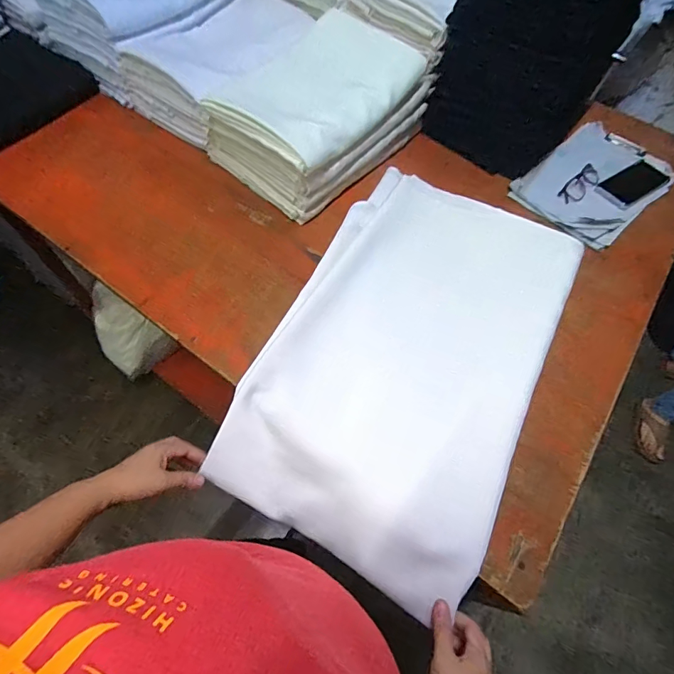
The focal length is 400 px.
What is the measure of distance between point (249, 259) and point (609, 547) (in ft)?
4.743

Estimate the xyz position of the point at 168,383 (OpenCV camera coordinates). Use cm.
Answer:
(-57.2, 15.8, 136.6)

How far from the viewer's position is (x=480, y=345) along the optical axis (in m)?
0.650

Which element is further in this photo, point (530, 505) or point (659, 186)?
point (659, 186)

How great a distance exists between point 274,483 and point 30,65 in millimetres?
1339

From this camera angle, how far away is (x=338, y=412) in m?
0.615

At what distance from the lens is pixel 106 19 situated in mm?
801

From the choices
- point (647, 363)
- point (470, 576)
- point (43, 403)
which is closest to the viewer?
point (470, 576)

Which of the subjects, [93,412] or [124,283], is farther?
[93,412]

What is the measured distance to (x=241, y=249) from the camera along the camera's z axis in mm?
759

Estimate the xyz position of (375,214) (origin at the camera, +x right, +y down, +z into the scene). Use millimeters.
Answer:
(72, -233, 764)

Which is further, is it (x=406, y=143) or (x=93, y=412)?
(x=93, y=412)

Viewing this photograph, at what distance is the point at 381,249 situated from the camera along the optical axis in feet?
2.339

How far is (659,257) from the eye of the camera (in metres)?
0.774

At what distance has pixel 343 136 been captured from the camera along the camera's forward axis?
717mm

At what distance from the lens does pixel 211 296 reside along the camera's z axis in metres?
0.701

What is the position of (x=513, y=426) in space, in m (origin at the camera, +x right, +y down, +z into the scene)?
(0.249, 0.127, 0.567)

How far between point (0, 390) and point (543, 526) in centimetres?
169.3

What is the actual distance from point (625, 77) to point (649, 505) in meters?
2.054

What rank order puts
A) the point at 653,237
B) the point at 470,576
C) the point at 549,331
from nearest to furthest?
the point at 470,576
the point at 549,331
the point at 653,237

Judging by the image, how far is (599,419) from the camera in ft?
1.964

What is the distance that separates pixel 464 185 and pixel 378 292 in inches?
14.78

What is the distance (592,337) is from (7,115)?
1.623 m
